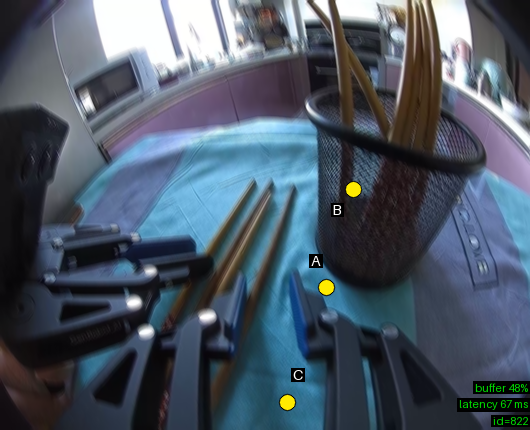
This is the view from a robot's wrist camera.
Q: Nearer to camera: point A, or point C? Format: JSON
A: {"estimate": "point C"}
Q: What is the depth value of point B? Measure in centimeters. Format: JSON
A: {"estimate_cm": 7.6}
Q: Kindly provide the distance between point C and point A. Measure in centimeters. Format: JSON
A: {"estimate_cm": 7.6}
